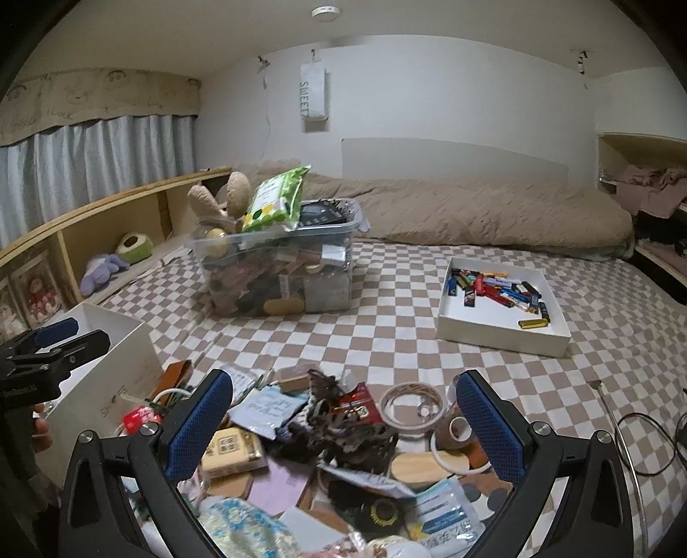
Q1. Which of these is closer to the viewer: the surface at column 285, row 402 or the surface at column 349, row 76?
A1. surface at column 285, row 402

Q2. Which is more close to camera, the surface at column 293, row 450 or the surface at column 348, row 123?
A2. surface at column 293, row 450

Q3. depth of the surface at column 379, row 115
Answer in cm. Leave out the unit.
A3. 100.5

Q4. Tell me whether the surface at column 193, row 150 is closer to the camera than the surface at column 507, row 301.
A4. nope

